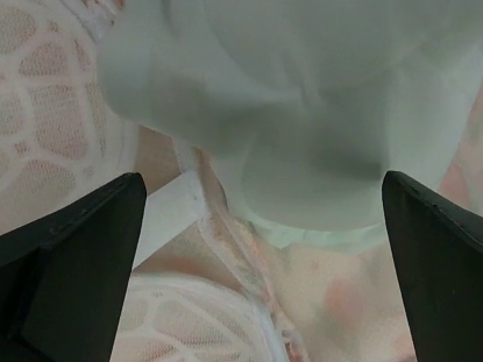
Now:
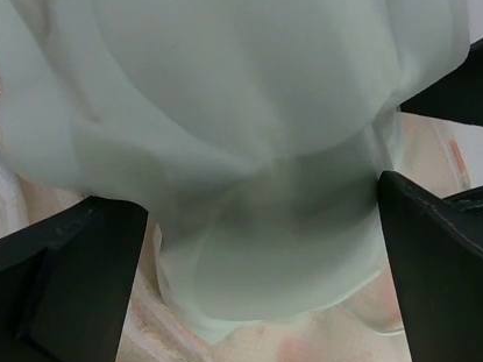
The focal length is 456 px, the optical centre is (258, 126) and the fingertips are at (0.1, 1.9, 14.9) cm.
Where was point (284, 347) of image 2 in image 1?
[333, 286]
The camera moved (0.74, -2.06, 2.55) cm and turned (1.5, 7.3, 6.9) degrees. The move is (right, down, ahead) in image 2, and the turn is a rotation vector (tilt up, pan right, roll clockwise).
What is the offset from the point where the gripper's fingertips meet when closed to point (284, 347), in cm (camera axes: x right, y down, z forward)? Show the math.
In image 1: (333, 286)
Lens distortion: small
With the camera's turn undone = (333, 286) rotated by (-1.5, -7.3, -6.9) degrees = (294, 290)
Parallax in y = 290 - 347 = -57 px
Pixels from centre = 290 - 126 = 164 px
Depth = (focal length · move down - pixels from centre · move ahead) / parallax = (456 · (-2.06) - 164 · 2.55) / (-57) = (-939.36 - 418.2) / (-57) = -1357.56 / (-57) = 23.8 cm
Right of the camera = (x - centre x) · depth / focal length = (284 - 258) · 23.8 / 456 = 1.4 cm
Down from the camera = (y - centre y) · depth / focal length = (347 - 126) · 23.8 / 456 = 11.5 cm
From the fingertips = (right, down, depth) - fingertips = (1.4, 11.5, 23.8) - (0.1, 1.9, 14.9) = (1.3, 9.6, 8.9) cm
Between the fingers? no
